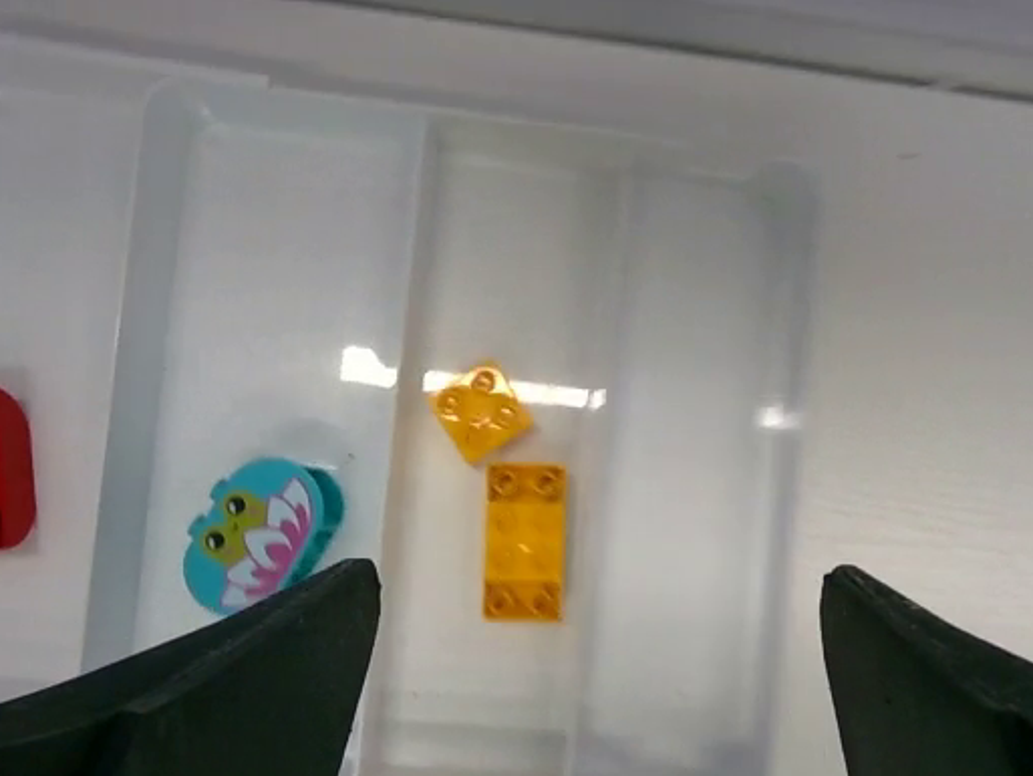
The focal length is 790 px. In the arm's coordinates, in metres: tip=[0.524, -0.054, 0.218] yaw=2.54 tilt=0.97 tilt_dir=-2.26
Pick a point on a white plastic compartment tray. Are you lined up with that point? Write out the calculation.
White plastic compartment tray: at (63, 105)
Where the gripper would land if lowered vertically: (556, 566)
Offset right in the picture ≈ -0.206 m
Offset up in the picture ≈ 0.191 m
Picture right, in the arm's axes = (cos(yaw), sin(yaw)) = (cos(2.54), sin(2.54)) = (-0.824, 0.566)
Picture up, in the arm's axes = (-sin(yaw), cos(yaw)) = (-0.566, -0.824)
Move = offset right · picture right + offset up · picture up = -0.206 · (-0.824, 0.566) + 0.191 · (-0.566, -0.824) = (0.062, -0.274) m
Goal = tip + move = (0.524, -0.054) + (0.062, -0.274) = (0.586, -0.328) m
Distance to move = √(0.062² + (-0.274)²) = 0.281 m
Lined up (within 0.02 m)? 0.281 ≥ 0.02, so no
